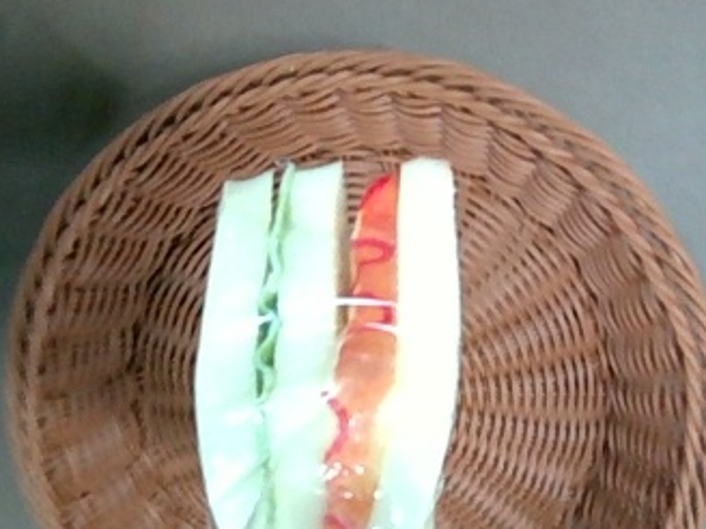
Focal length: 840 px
Guess how far the sandwich at (343,398) is from the lens. Measure in cm. Leave out the unit.
Answer:
14.2
Is the basket at (592,366) further back in the scene than point (334,424)? Yes or no?
Answer:
Yes
quick q: point (65,465) under 30 cm from the cam? Yes or no?
Answer:
No
Which one is closer up, point (517,168) or point (153,269)?
Answer:
point (517,168)
How much distance separates the camera from point (704,74) in cm? Leave out the unit.
Answer:
34.6
If I drew a straight line from point (631,521) to the basket at (592,366), how long would it be in cm? Leave out the unit.
Answer:
6.8
From where this photo was taken, how far away is point (631,521) in cm? Leave out the unit.
Answer:
34.2
How far is point (472,306) from me, looking through this camera in cm? Leave out the unit.
Answer:
35.7
